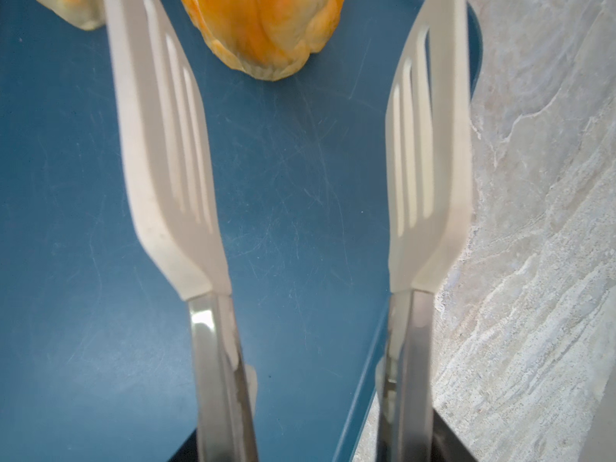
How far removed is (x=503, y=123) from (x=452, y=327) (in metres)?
0.165

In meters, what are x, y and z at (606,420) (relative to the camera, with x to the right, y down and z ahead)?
(0.361, 0.213, 0.284)

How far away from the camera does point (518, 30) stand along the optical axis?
206mm

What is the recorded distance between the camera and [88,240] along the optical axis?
0.508 ft

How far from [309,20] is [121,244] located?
15.3cm

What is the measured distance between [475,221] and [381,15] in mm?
161

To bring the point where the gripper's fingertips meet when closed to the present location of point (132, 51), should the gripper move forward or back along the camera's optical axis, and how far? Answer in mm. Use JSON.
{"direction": "back", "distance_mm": 27}

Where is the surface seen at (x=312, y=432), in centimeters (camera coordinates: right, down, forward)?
(0.4, 15.3, 20.0)

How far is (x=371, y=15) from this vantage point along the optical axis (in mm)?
178

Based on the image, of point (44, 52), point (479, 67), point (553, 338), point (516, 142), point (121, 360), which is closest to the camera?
point (44, 52)

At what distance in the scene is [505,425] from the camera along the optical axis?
0.248m

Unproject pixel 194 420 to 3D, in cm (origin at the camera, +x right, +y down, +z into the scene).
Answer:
(-8.0, 12.5, 17.8)

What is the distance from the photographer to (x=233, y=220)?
171mm

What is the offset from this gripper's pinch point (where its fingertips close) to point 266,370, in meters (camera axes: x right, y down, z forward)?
(-0.032, 0.039, 0.095)

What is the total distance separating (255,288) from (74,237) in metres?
0.106

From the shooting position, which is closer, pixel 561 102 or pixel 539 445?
pixel 561 102

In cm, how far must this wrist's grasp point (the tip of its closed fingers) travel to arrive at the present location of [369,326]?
12.0

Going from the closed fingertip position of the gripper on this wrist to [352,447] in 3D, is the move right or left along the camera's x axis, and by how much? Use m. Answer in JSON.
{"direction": "right", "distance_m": 0.034}

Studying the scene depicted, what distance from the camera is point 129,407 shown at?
0.550 feet

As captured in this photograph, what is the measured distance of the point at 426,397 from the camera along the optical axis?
0.058m

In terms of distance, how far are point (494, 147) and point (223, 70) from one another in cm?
21.1

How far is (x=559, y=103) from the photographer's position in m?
0.221

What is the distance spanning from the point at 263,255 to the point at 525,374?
0.288 meters

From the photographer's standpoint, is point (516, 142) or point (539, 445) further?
point (539, 445)

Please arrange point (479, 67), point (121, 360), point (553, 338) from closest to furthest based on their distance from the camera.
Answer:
point (121, 360)
point (479, 67)
point (553, 338)

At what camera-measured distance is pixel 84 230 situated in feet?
0.506

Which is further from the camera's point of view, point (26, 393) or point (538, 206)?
point (538, 206)
